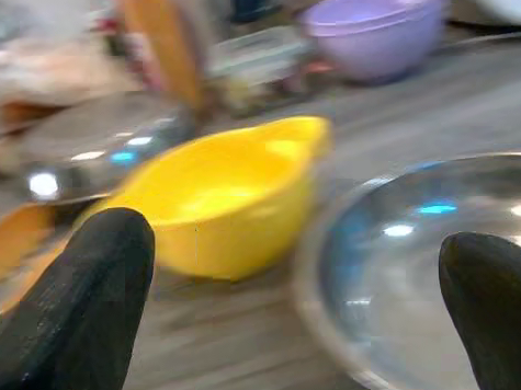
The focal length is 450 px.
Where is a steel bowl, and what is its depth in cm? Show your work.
Location: (76, 156)
Opposite edges: (23, 176), (189, 113)
Span in pixels = √((189 − 23)² + (176 − 113)²) = 178 px
Actual span ≈ 14.6 cm
Distance = focal length × actual span ÷ span in pixels = 450 × 14.6 ÷ 178 = 36.9 cm
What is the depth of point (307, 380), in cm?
18.1
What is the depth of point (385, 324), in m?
0.183
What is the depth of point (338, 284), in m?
0.191
